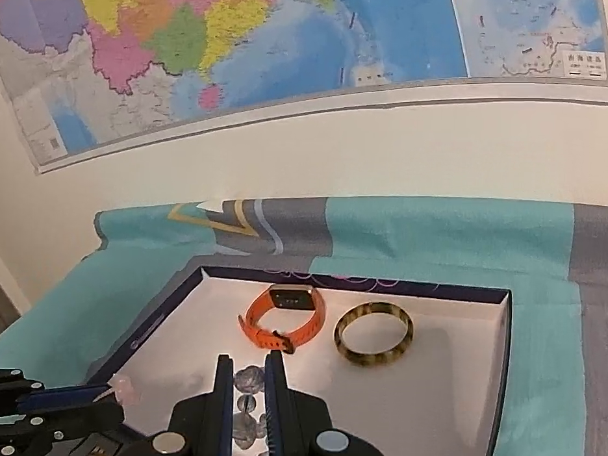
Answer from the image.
the orange watch width estimate:
2.7 in.
the orange watch z-depth:
13.5 in.
